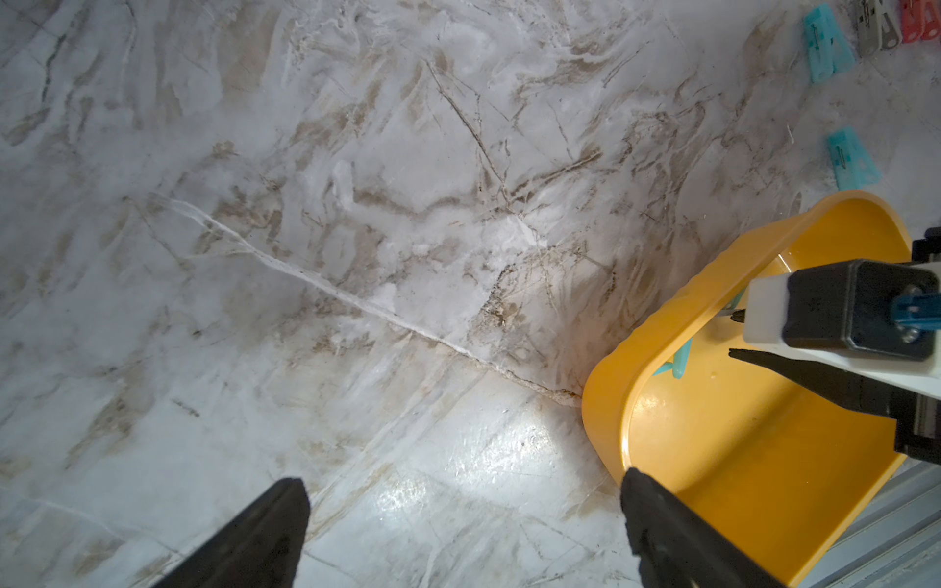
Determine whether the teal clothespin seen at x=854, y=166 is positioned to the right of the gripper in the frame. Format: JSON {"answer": true}
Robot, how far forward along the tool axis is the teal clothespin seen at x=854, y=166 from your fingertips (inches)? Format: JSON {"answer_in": 9.5}
